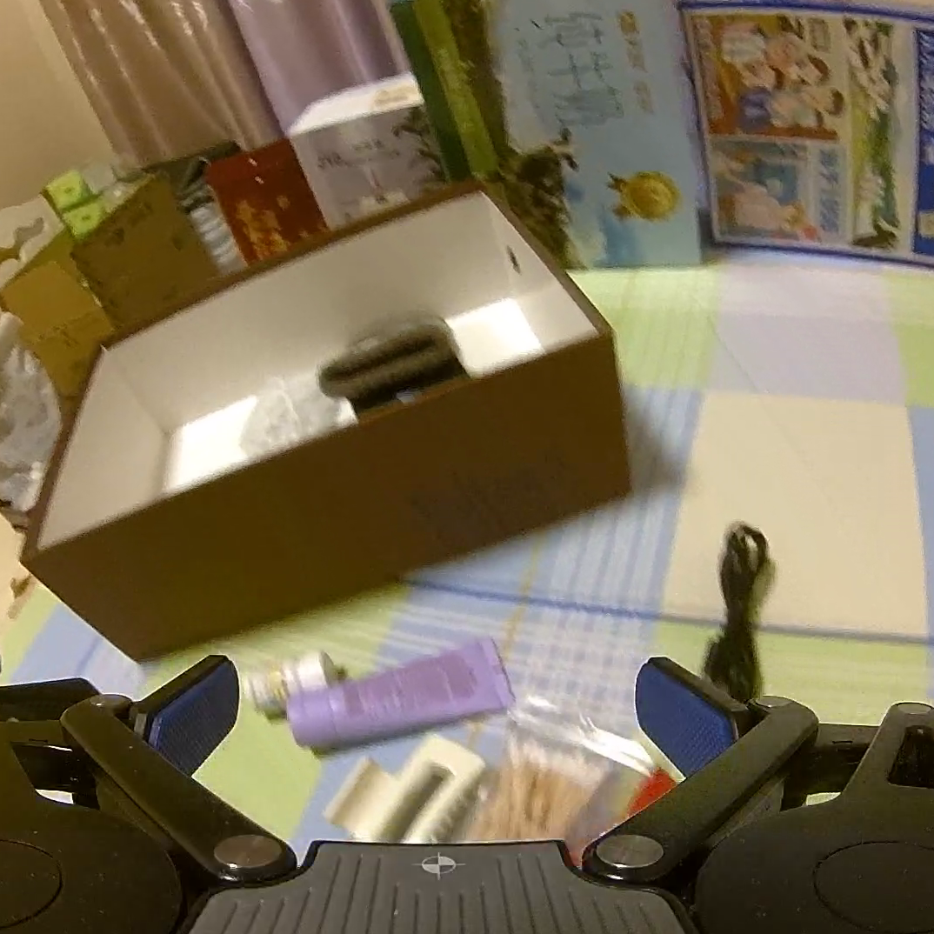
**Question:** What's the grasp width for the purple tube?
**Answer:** 3.3 centimeters

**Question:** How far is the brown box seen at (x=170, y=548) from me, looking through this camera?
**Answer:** 32.6 centimeters

